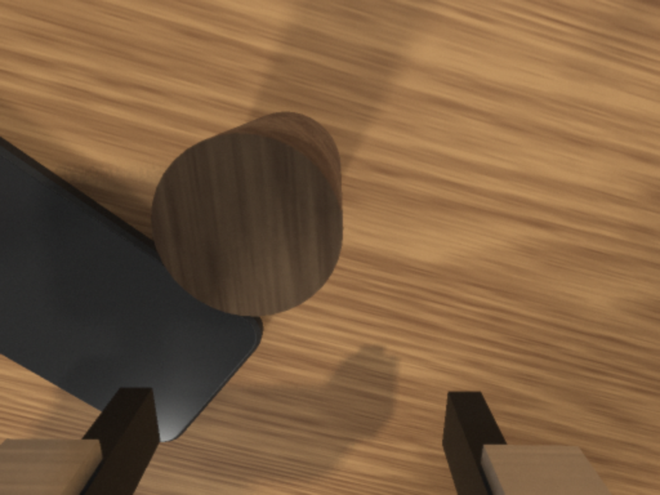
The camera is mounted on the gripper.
how far away is the point at column 395, row 311 from the phone at column 105, row 303 They're about 4.2 inches apart.
how far away is the cylinder at column 253, row 215 from the point at column 565, row 300 They're about 5.2 inches apart.
how far away is the point at column 423, row 190 from the point at column 567, row 0 They're about 2.7 inches apart.
how far away is the point at column 249, row 325 from the point at column 79, row 268 They're about 2.5 inches apart.
